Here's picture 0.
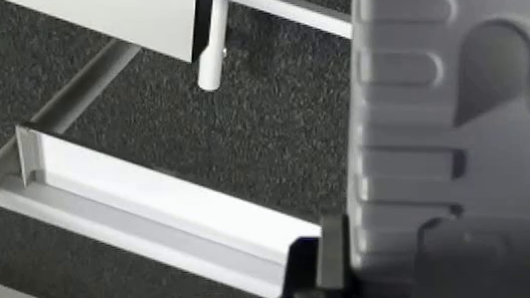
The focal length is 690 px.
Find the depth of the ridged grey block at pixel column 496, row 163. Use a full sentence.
The z-distance from the camera to the ridged grey block at pixel column 496, row 163 is 0.13m.
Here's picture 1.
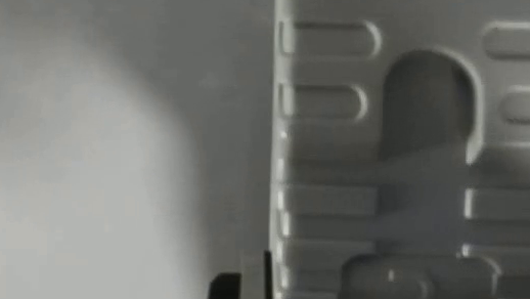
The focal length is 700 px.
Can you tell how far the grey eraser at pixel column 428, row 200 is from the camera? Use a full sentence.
The distance from the camera to the grey eraser at pixel column 428, row 200 is 0.13m.
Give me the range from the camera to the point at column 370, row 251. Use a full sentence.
The point at column 370, row 251 lies at roughly 0.13m from the camera.
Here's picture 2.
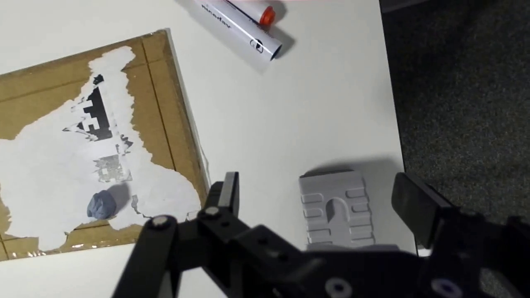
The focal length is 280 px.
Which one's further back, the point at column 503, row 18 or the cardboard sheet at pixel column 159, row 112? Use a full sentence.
Between the cardboard sheet at pixel column 159, row 112 and the point at column 503, row 18, the one that lies farther from the camera is the point at column 503, row 18.
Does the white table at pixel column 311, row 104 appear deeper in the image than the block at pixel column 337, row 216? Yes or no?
Yes.
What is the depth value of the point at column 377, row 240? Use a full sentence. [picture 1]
As far as I can tell, the point at column 377, row 240 is 0.13m from the camera.
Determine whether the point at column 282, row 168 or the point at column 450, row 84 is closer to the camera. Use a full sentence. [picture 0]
Between the point at column 282, row 168 and the point at column 450, row 84, the one closer to the camera is the point at column 450, row 84.
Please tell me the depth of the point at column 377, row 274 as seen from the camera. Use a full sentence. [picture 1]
Along the camera's viewing axis, the point at column 377, row 274 is 0.14m out.
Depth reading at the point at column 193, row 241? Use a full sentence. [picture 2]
The camera is separated from the point at column 193, row 241 by 0.11m.
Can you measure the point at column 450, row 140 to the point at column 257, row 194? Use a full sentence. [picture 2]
Measured in 3D, the distance from the point at column 450, row 140 to the point at column 257, row 194 is 0.91m.
